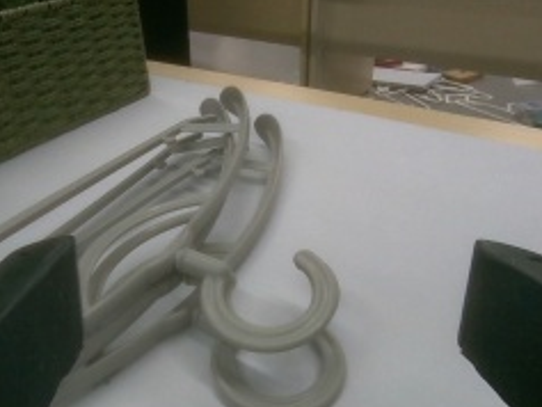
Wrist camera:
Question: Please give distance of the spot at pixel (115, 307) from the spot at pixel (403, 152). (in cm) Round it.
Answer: 29

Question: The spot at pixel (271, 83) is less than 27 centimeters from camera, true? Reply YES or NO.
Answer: NO

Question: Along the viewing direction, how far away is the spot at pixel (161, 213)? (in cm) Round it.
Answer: 33

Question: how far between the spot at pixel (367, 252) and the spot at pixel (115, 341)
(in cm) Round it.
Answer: 16

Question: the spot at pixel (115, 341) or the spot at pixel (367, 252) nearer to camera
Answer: spot at pixel (115, 341)

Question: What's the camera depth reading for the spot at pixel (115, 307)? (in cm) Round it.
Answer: 25

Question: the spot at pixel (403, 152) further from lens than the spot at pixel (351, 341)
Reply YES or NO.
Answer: YES

